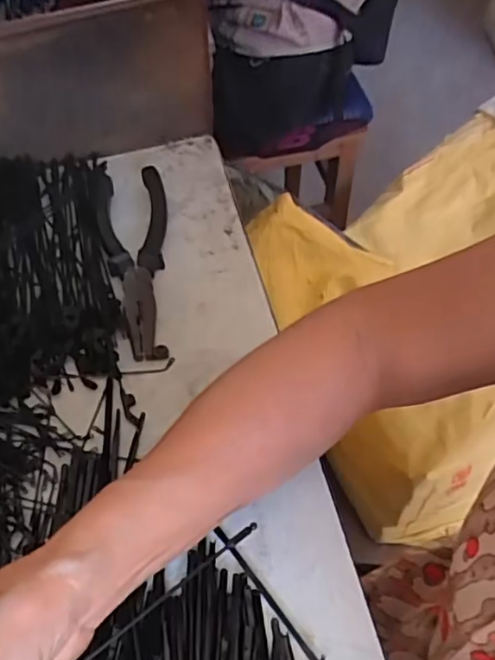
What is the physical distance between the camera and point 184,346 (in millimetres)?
421

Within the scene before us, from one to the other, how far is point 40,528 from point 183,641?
0.107 metres

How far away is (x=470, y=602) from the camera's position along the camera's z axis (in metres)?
0.272

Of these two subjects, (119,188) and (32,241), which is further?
(119,188)

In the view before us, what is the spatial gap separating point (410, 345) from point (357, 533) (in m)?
0.821

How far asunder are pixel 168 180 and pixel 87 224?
0.287ft

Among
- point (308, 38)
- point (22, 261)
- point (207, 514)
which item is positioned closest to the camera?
point (207, 514)

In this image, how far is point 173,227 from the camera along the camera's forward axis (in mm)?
493

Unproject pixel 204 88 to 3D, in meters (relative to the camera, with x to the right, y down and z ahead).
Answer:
(-0.040, -0.201, 0.548)

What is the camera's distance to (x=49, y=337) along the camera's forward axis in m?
0.415

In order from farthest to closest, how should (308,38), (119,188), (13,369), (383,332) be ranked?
(308,38), (119,188), (13,369), (383,332)

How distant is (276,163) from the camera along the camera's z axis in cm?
105.8

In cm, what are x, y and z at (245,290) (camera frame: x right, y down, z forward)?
(-0.3, -2.7, 45.4)

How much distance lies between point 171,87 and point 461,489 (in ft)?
2.347

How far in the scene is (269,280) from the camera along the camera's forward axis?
0.740 m

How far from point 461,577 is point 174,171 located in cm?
39.3

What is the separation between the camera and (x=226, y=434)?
29.1 cm

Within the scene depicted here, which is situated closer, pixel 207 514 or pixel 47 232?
pixel 207 514

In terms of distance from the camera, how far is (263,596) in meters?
0.315

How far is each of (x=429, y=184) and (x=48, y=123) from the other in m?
0.666

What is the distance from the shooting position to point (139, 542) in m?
0.257

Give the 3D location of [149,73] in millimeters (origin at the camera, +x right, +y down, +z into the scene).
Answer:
(-83, -207, 525)

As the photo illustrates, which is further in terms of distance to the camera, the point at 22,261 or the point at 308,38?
the point at 308,38
